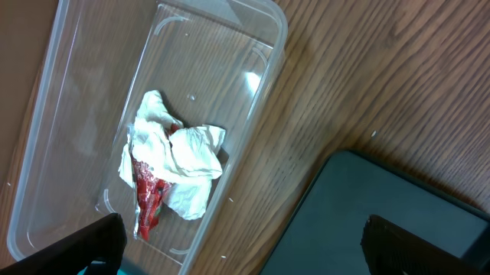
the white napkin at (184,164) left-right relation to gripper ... left
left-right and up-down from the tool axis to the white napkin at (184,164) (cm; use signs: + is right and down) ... [-6.2, 6.4]
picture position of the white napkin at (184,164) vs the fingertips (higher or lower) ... higher
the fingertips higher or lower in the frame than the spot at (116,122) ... lower
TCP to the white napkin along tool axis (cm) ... 15.2
